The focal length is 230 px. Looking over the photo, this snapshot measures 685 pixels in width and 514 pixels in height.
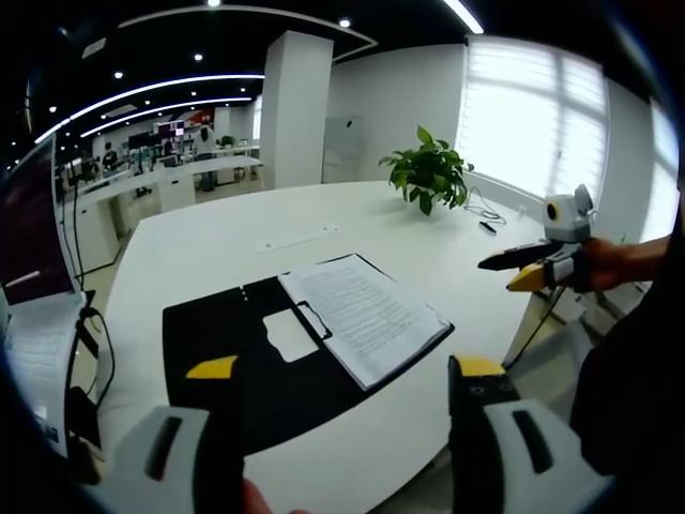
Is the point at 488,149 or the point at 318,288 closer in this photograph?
the point at 318,288

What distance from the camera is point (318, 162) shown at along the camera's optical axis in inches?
120.32

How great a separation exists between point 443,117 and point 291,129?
74.42 inches

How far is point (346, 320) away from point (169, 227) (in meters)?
0.76

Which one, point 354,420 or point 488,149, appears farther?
point 488,149

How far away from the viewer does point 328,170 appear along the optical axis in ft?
12.73

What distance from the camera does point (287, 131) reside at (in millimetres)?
2501

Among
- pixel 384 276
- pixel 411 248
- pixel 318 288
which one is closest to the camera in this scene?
pixel 318 288

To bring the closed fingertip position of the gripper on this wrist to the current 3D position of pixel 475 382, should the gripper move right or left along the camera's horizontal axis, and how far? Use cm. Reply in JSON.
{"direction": "right", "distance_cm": 5.3}

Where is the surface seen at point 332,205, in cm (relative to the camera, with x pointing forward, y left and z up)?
(95.3, 5.5, 22.3)

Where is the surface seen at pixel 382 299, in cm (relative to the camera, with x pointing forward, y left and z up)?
(43.5, -7.4, -8.3)

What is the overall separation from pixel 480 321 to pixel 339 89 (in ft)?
13.52

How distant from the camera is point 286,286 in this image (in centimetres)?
44.9

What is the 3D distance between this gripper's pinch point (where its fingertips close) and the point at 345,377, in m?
0.21

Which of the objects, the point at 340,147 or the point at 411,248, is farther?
the point at 340,147

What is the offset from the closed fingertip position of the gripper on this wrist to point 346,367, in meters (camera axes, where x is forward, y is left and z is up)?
(0.185, 0.002, -0.103)

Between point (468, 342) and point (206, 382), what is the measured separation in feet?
1.38

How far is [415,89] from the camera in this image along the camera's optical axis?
2199 mm

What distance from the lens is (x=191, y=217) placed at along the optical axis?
751 millimetres

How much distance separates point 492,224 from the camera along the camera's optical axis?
1017 mm

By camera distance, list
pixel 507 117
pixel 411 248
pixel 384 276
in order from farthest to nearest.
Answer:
pixel 507 117, pixel 411 248, pixel 384 276

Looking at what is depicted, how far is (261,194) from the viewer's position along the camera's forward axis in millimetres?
1052

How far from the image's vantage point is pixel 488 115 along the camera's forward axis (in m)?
1.69

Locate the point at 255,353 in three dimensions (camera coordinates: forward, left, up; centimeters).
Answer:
(30.7, 14.0, -15.0)

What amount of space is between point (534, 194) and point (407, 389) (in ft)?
7.80

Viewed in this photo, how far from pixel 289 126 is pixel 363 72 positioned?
1620 millimetres

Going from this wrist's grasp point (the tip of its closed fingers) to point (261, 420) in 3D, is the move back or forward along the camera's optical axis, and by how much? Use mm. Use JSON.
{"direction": "forward", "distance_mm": 101}
